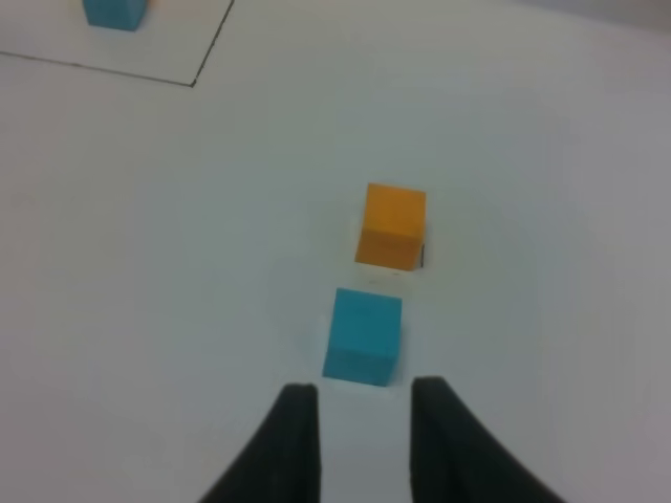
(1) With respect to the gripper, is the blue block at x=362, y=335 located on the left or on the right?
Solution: Right
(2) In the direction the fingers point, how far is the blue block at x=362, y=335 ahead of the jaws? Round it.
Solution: Roughly 21 cm
